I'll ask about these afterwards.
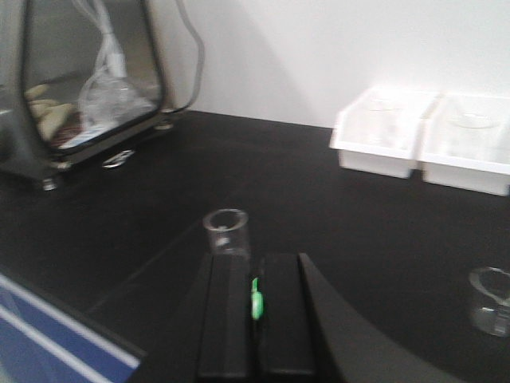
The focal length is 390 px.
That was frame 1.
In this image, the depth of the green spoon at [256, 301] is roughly 99 mm.
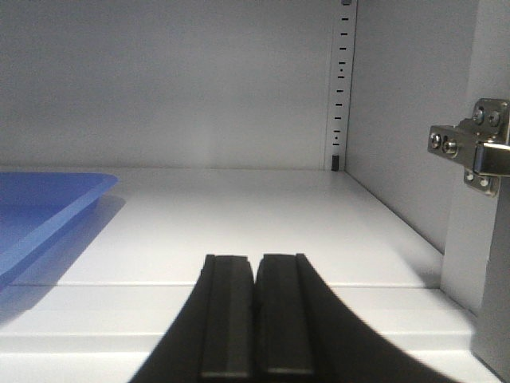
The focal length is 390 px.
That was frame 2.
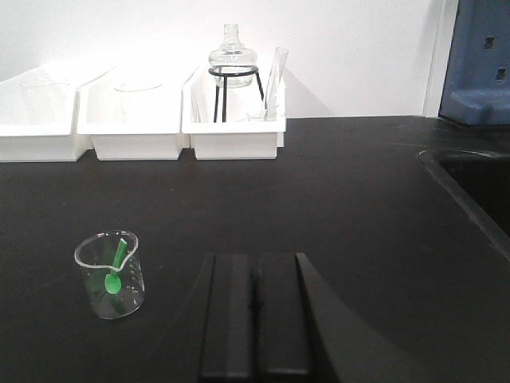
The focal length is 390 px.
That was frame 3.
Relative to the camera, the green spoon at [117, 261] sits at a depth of 316 mm.
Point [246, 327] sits 82 mm from the camera.
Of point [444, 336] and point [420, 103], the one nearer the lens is point [444, 336].
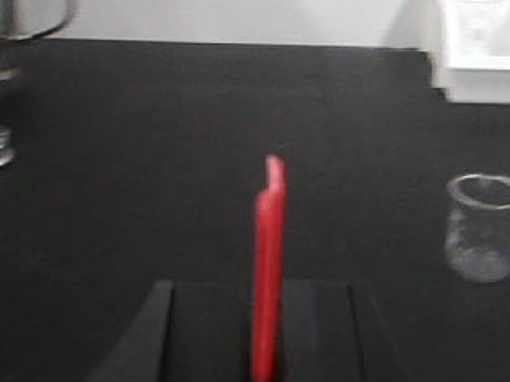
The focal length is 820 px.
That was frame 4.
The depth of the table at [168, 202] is 756 mm.
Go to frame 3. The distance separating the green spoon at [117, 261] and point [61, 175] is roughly 327 mm.
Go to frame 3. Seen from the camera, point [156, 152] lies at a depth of 615 mm.
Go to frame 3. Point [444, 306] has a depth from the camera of 335 mm.
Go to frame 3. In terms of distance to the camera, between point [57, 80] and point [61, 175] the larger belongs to point [57, 80].
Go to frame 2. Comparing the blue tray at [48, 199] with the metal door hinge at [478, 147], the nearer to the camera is the metal door hinge.
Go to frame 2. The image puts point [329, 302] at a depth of 88 mm.
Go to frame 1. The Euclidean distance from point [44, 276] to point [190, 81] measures 770 mm.
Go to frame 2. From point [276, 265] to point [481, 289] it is 178 mm.
